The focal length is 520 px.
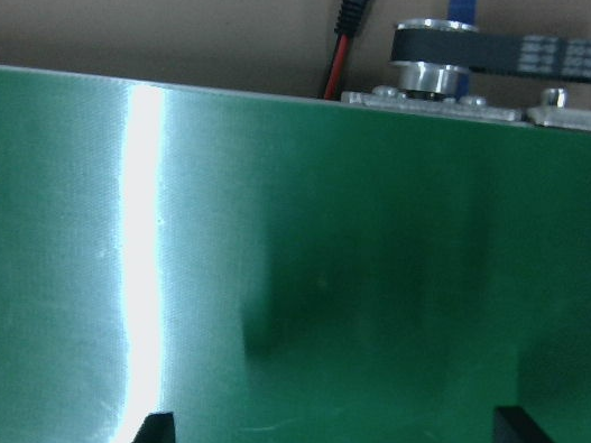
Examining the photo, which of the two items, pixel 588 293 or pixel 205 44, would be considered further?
pixel 205 44

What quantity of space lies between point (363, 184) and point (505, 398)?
8.0 cm

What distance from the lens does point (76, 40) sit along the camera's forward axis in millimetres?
222

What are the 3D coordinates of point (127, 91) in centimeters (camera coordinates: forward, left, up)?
(15.6, 5.0, 3.9)

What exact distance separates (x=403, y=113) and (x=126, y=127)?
0.083 m

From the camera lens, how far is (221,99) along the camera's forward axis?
0.498ft

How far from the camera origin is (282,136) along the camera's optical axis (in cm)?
15.2

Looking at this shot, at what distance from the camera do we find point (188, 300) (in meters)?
0.168

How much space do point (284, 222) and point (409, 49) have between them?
0.067 meters

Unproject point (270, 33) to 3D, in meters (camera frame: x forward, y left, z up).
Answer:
(0.210, 0.010, 0.076)

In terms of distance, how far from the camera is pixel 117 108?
0.157 metres

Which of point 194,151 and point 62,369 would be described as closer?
point 194,151

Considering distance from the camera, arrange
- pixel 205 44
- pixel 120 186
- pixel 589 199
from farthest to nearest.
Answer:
pixel 205 44 > pixel 120 186 > pixel 589 199

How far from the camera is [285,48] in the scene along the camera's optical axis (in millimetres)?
210

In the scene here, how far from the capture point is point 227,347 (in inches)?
6.67

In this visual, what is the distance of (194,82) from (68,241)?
0.286ft

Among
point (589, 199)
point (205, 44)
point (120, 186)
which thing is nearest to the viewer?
point (589, 199)

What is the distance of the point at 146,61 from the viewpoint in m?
0.220

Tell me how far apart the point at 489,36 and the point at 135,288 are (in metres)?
0.135

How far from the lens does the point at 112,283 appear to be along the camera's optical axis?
0.171 meters

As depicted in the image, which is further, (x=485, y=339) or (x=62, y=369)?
(x=62, y=369)

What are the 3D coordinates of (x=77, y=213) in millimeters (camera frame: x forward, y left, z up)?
(167, 70, 3)
